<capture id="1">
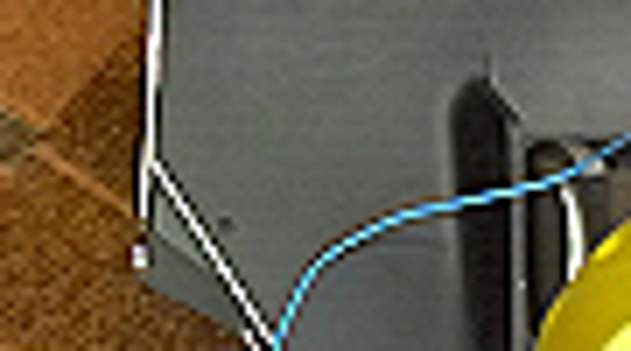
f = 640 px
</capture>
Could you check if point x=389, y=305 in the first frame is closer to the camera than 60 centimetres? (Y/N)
Y

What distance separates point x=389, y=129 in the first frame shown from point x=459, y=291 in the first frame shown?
They're about 12.5 centimetres apart.

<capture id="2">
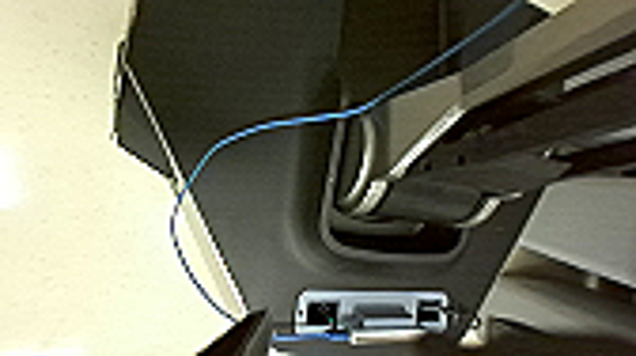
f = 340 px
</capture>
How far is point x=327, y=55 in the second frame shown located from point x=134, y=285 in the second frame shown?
My estimate is 56.6 centimetres.

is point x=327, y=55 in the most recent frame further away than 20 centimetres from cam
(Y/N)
Y

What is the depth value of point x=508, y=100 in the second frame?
The camera is 22.9 centimetres from point x=508, y=100 in the second frame.

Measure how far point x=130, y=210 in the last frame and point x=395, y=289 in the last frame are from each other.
Just about 50.4 centimetres.

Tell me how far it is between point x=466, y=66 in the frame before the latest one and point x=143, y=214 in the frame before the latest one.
Roughly 24.5 centimetres in a straight line.

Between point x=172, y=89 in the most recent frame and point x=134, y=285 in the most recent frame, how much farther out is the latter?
30.5 centimetres farther.

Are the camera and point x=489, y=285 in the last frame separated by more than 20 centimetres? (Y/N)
Y

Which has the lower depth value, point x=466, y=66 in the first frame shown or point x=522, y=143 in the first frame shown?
Point x=522, y=143 in the first frame shown is closest.

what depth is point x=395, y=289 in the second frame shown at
Maybe 43.8 centimetres.

